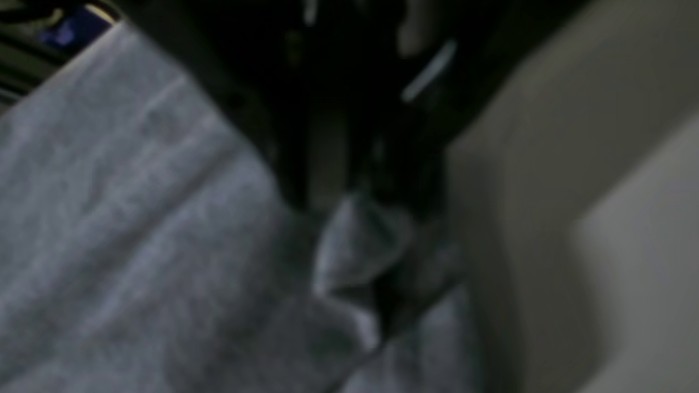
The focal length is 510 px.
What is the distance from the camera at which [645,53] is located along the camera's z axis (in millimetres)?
125

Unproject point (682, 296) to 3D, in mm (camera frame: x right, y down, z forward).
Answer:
(65, 19, 109)

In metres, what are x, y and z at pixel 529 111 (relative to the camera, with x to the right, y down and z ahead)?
(0.048, -0.022, 0.137)

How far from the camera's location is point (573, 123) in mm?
130

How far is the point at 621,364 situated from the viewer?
112 millimetres

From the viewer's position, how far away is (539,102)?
0.136 m

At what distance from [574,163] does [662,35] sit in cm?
3.7

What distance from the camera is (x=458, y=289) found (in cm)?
12.9

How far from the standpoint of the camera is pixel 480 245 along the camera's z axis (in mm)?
132

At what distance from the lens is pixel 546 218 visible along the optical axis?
0.128m

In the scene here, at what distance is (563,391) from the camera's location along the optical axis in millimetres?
118

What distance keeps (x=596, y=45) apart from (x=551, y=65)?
11 mm

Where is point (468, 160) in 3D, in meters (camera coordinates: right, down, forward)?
(0.033, -0.009, 0.139)

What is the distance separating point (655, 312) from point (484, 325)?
34mm

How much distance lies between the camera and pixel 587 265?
120mm
